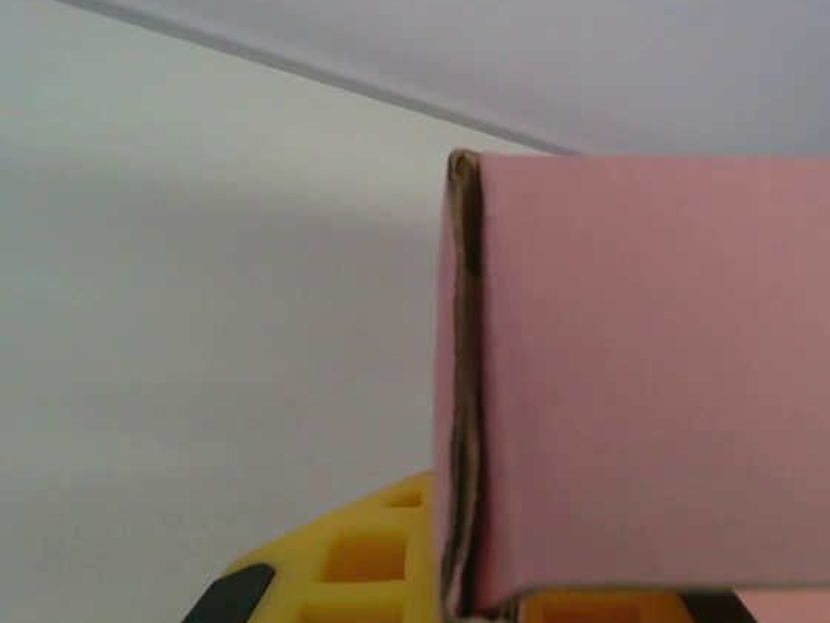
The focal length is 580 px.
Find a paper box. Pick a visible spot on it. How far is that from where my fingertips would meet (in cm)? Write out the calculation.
Where the fingertips would meet: pixel (481, 503), depth ≈ 9.3 cm
Paper box: pixel (692, 384), depth ≈ 5.2 cm
Ahead = object depth - fingertip depth = 5.2 - 9.3 = -4.1 cm
Right of the fingertips ≈ 1.8 cm
Down from the fingertips ≈ -2.6 cm
Total distance = √(ahead² + right² + down²) = √((-4.1)² + 1.8² + (-2.6)²) = 5.2 cm
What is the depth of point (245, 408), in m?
0.258
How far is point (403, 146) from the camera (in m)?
0.434
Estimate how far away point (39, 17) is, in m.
0.340
